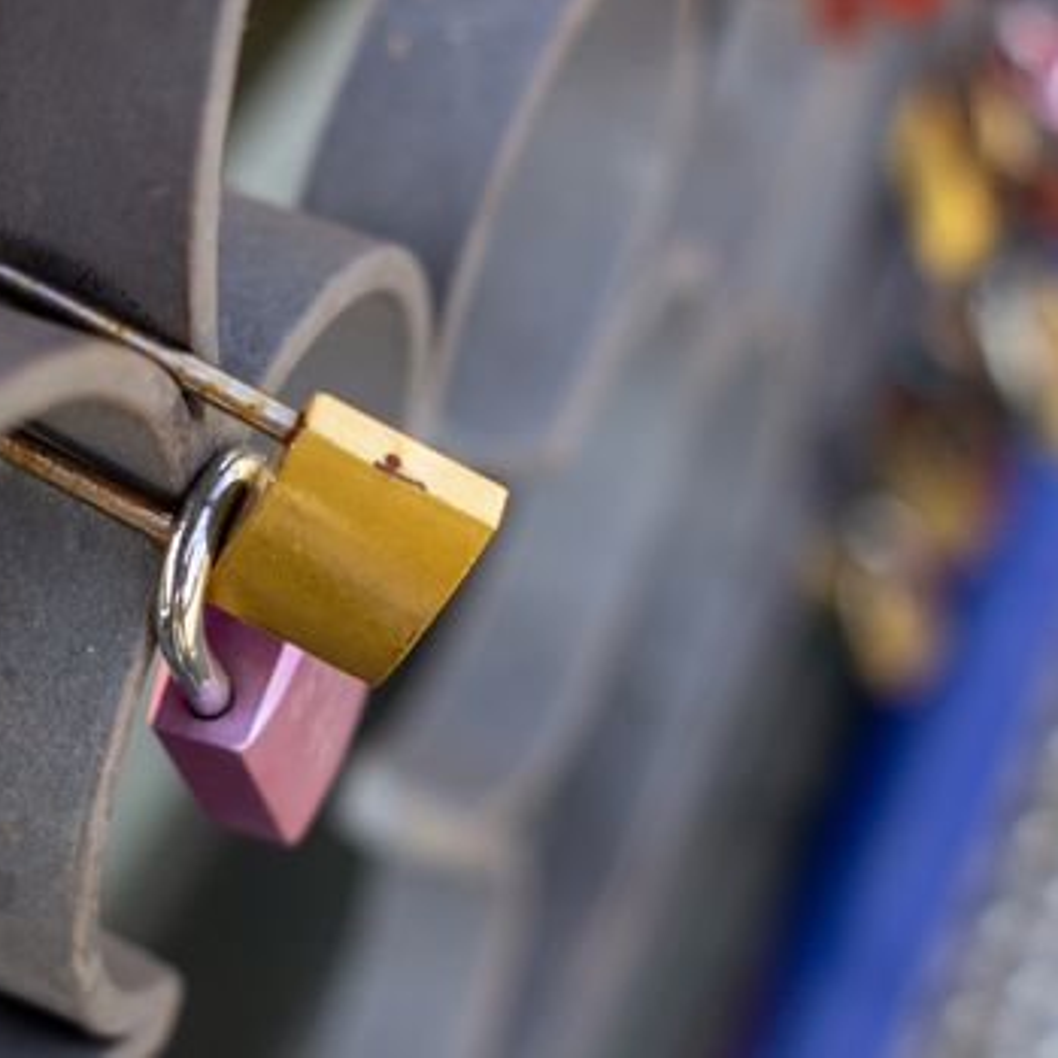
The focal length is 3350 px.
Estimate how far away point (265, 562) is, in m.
0.371
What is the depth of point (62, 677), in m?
0.379
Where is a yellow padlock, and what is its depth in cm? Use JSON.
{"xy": [304, 519], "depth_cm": 36.6}
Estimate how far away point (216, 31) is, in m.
0.337
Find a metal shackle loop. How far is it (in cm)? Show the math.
Pixel: (195, 574)
Endpoints: (192, 710), (219, 456)
Size in pixels = √((219 − 192)² + (710 − 456)²) = 255 px
Actual size ≈ 2.9 cm
Depth = focal length × actual size ÷ size in pixels = 3350 × 2.9 ÷ 255 = 38.1 cm
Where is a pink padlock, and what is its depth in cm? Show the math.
Pixel: (262, 732)
Endpoints: (259, 632), (265, 838)
Size in pixels = √((265 − 259)² + (838 − 632)²) = 206 px
Actual size ≈ 2.5 cm
Depth = focal length × actual size ÷ size in pixels = 3350 × 2.5 ÷ 206 = 40.7 cm
